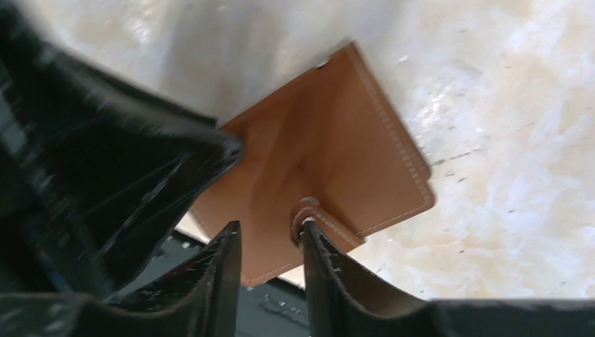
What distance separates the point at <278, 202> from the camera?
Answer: approximately 16.9 centimeters
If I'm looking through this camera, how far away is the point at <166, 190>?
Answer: approximately 11.6 centimeters
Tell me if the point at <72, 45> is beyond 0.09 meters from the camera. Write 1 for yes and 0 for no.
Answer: 1
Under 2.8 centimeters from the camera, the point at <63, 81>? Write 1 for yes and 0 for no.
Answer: 0
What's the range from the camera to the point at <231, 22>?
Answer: approximately 15.7 centimeters
